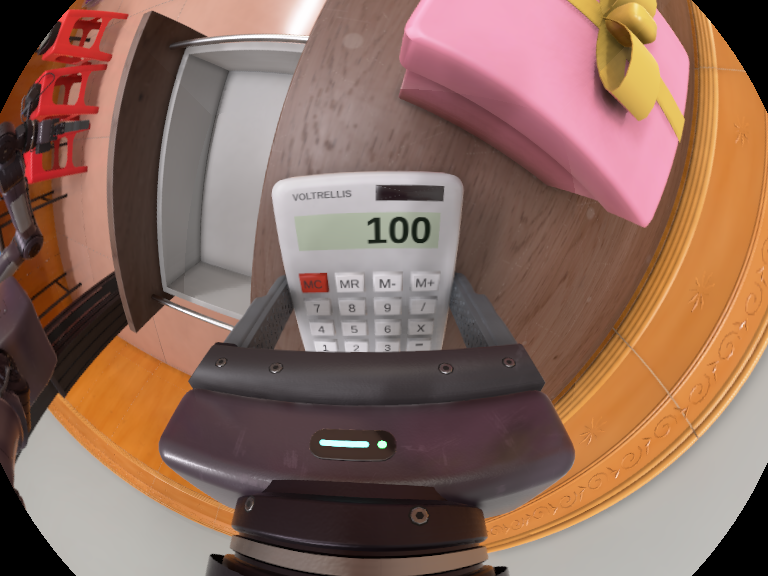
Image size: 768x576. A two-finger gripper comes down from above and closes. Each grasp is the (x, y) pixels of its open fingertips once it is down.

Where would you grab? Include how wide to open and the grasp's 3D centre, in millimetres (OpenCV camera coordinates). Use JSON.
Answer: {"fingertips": [[555, 16], [655, 134]], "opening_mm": 66, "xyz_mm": [88, -79, 42]}

